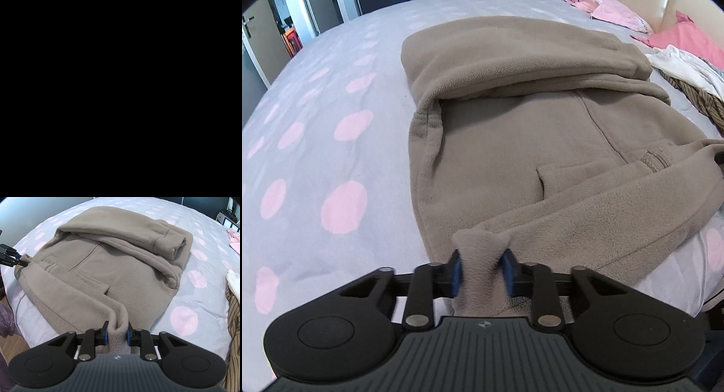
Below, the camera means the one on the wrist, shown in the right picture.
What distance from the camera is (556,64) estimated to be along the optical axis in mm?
252

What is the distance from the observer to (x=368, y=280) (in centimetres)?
8.3

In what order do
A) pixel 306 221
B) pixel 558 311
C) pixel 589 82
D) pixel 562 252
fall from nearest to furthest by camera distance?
pixel 558 311, pixel 562 252, pixel 306 221, pixel 589 82

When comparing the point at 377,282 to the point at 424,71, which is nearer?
the point at 377,282

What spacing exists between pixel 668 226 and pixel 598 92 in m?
0.26

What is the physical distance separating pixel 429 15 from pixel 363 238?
875 mm

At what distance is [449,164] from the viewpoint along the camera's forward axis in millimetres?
248

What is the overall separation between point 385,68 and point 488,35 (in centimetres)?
26.0

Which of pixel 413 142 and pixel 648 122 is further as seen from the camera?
pixel 648 122

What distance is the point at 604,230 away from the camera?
0.15 m

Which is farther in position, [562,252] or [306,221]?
[306,221]

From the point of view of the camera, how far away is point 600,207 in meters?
0.16

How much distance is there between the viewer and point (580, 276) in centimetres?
8.6

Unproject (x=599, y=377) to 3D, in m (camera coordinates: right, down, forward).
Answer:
(0.027, 0.042, 0.036)

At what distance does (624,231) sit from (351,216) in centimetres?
28.0

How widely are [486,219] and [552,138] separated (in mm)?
127

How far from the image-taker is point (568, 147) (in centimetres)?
24.7

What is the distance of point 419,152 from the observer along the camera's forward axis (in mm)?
237

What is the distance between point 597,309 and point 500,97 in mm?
294

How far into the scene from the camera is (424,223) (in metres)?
0.21

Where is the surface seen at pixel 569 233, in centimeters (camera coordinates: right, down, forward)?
(6.2, 2.4, 15.7)

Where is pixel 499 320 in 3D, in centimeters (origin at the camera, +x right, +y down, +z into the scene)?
(0.4, 3.6, 6.1)

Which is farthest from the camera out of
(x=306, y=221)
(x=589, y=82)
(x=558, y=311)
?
(x=589, y=82)
